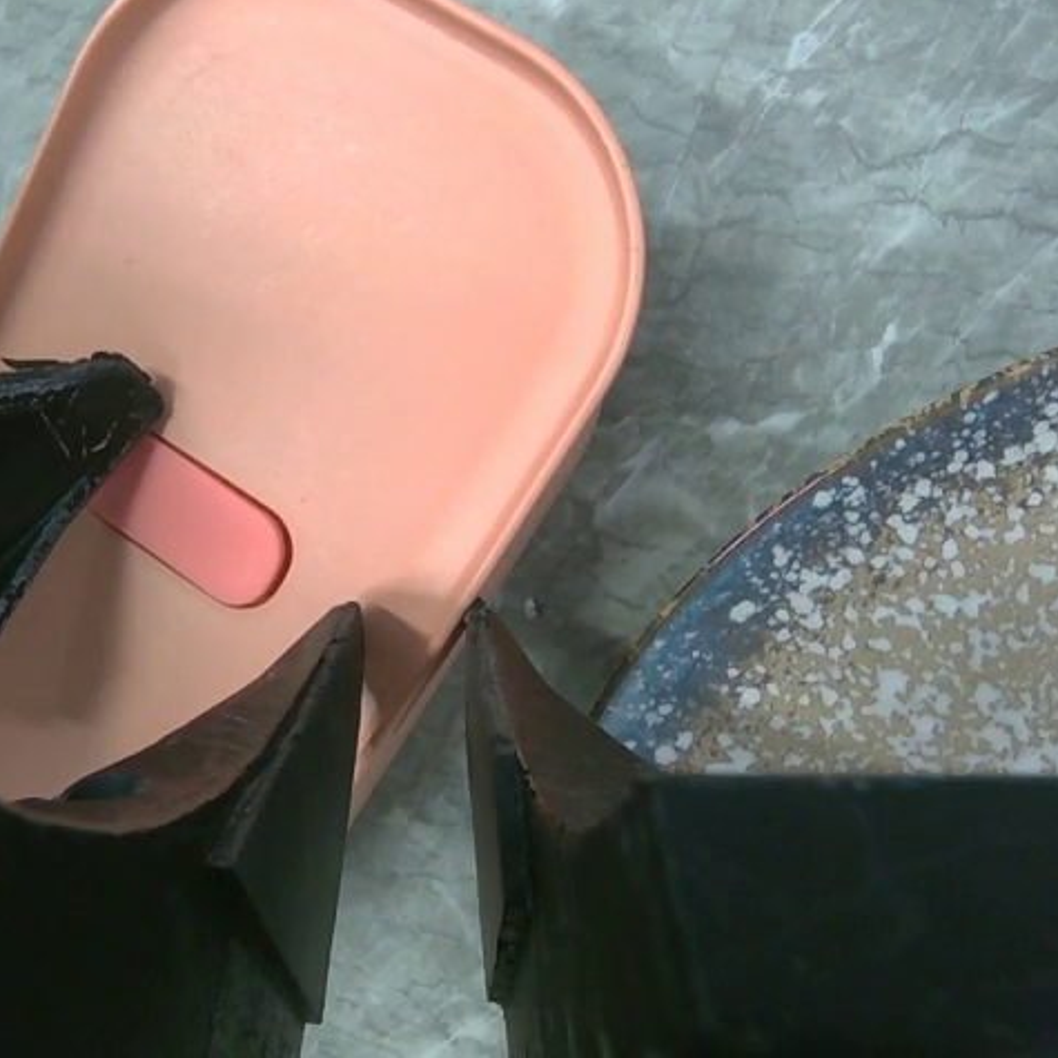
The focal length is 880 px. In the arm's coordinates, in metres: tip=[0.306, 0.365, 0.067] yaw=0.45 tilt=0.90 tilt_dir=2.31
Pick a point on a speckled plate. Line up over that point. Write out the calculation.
Speckled plate: pixel (927, 613)
Where the gripper would land: (411, 626)
Error right in the image ~ 0.086 m
Error up in the image ~ 0.001 m
Image right, in the arm's axes = (cos(yaw), sin(yaw)) = (cos(0.45), sin(0.45)) = (0.900, 0.435)
Image up, in the arm's axes = (-sin(yaw), cos(yaw)) = (-0.435, 0.900)
Move = error right * image right + error up * image up = 0.086 * (0.900, 0.435) + 0.001 * (-0.435, 0.900) = (0.077, 0.038) m
New position = tip + move = (0.306, 0.365) + (0.077, 0.038) = (0.383, 0.403) m
Distance to move = sqrt(0.077**2 + 0.038**2) = 0.086 m
Lined up before moving (within 0.02 m)? 0.086 >= 0.02, so no
